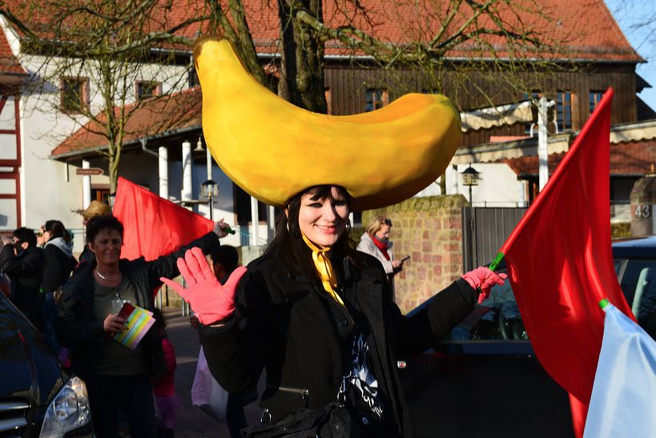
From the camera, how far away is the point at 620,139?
18.4 m

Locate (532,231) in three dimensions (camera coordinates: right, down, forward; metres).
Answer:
(0.81, 0.05, 3.29)

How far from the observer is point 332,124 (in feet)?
9.09

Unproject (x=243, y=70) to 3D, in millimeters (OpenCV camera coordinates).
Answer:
(-294, -513, 2867)

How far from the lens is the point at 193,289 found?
2.43m

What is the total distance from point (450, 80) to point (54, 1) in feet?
20.6

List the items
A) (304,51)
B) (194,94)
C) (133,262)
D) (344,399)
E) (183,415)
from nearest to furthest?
(344,399), (133,262), (183,415), (304,51), (194,94)

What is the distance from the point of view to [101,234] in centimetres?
499

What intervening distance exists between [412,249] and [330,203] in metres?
9.77

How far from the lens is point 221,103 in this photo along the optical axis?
2.81 metres

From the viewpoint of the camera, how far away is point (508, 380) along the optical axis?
4.64m

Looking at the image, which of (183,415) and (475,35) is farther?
(475,35)

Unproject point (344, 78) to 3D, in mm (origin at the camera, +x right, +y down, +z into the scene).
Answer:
(583, -5131, 30172)

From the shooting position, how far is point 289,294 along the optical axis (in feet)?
8.89

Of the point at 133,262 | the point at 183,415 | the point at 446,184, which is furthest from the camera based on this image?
the point at 446,184

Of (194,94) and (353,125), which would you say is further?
(194,94)

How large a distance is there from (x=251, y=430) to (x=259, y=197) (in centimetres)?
81

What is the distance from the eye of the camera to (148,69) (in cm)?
2206

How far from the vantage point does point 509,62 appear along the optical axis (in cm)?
1184

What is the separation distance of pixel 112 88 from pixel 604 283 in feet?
61.5

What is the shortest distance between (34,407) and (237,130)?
5.87 ft

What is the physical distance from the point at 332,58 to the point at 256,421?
23.1m
